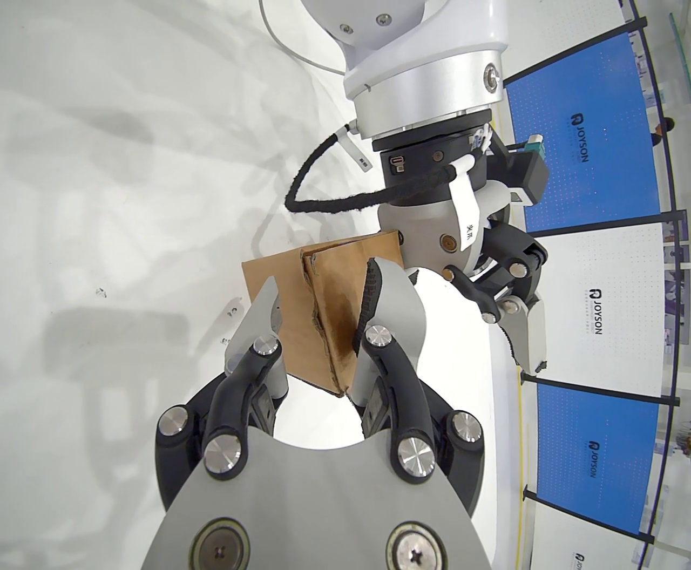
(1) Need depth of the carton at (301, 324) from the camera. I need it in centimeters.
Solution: 14.2 centimeters.
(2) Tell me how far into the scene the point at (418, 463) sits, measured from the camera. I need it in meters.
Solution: Somewhere near 0.053 meters.
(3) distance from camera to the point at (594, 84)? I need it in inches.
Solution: Estimated at 68.3 inches.
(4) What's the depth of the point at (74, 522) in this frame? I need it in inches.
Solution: 4.8 inches or so.
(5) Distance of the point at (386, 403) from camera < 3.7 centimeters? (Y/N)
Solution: N
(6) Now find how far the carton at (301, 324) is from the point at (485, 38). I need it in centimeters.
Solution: Estimated: 15.3 centimeters.
